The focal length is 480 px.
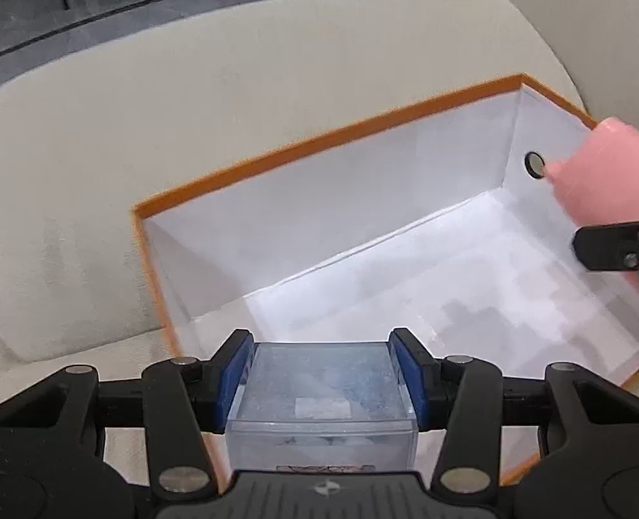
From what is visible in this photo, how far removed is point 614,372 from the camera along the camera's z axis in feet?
0.877

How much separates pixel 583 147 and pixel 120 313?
0.312 meters

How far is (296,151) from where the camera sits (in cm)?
26.7

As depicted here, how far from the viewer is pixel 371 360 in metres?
0.126

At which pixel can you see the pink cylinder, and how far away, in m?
(627, 176), 0.150 m

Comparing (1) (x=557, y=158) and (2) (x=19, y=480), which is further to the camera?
(1) (x=557, y=158)

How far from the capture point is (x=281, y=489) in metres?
0.061

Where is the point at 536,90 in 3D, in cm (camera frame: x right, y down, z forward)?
(15.3, -11.7, 30.0)

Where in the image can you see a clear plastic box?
(320,398)

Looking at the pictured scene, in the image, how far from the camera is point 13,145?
0.344m

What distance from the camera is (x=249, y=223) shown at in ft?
0.944

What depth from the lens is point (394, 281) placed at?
0.332 meters

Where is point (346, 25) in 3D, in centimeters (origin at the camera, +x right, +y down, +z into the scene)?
(2.4, -21.4, 40.5)

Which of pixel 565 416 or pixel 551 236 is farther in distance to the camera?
pixel 551 236

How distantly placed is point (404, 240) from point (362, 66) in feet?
0.509

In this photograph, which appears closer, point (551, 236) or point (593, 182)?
point (593, 182)

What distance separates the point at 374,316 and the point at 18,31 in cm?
202.4

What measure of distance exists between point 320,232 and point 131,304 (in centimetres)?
14.7

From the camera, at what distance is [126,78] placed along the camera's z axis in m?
0.372
